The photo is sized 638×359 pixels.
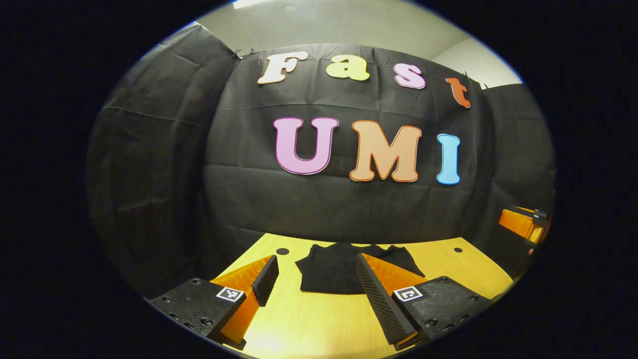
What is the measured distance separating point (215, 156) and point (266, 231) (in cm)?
54.3

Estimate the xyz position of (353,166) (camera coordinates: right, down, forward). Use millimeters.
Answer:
(149, -72, 677)

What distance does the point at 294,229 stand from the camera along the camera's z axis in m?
0.73

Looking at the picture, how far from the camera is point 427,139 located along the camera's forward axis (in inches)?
24.33

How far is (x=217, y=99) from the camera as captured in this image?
70.3 centimetres

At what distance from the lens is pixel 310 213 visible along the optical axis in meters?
0.71

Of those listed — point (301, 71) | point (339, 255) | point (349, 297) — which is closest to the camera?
point (349, 297)

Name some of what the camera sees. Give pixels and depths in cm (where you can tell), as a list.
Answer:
- black cloth wall (164, 164)
- yellow worktop (319, 324)
- black garment (331, 269): 45.5 cm

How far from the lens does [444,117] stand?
580mm

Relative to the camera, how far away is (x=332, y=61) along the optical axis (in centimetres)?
63.3

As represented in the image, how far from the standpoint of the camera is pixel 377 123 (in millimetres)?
643

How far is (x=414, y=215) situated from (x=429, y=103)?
0.67 m

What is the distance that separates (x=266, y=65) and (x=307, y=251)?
46.13 inches

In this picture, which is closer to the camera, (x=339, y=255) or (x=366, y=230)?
(x=339, y=255)

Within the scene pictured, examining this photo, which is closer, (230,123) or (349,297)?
(349,297)

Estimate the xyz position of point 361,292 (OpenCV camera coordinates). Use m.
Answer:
(0.119, 0.359, 0.330)

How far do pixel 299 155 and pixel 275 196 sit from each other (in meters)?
0.24

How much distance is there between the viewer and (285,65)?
27.01 inches
